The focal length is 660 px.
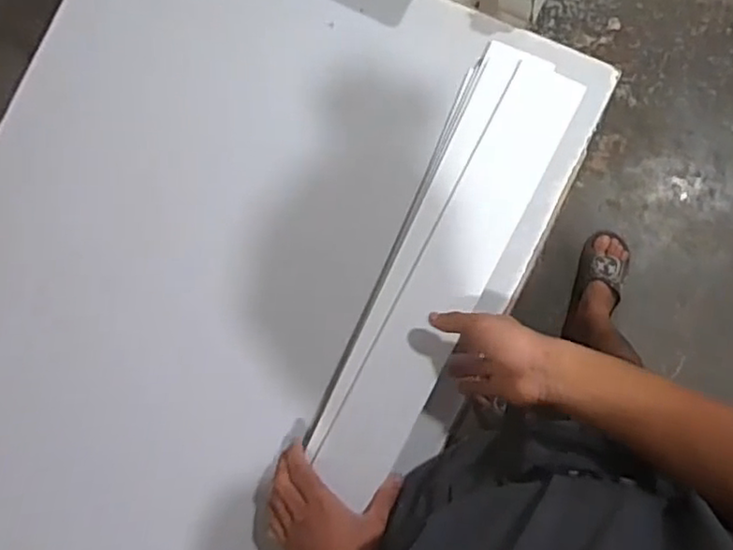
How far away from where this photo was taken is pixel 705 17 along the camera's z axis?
63.43 inches

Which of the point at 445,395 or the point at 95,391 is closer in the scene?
the point at 445,395

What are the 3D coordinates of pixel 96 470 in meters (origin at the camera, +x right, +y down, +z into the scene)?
(-0.338, 0.248, 0.881)

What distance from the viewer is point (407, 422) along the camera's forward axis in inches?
28.22

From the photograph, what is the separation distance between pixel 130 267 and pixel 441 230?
1.387 feet

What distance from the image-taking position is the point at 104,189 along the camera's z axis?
0.890 meters

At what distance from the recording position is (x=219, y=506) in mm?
808

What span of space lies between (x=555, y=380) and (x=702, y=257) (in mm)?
1207

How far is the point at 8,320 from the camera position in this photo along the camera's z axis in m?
0.883

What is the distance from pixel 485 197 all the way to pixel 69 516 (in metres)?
0.656

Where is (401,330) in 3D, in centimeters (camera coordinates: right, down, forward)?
(4.0, 6.1, 73.0)

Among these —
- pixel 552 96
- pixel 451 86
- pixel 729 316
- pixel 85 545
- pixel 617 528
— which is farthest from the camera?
pixel 729 316

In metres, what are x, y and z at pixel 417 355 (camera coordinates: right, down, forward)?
(0.057, 0.089, 0.720)

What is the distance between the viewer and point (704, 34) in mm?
1607

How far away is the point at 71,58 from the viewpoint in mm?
876

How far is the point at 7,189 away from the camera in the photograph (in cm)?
87.7

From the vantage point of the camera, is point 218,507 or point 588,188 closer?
point 218,507

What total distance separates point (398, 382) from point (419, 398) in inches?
1.16

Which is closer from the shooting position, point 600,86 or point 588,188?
point 600,86

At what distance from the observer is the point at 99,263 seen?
89.7 centimetres

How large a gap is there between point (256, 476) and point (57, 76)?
1.836 feet

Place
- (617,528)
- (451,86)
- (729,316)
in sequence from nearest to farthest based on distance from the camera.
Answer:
(617,528) → (451,86) → (729,316)

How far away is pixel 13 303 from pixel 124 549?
340 mm
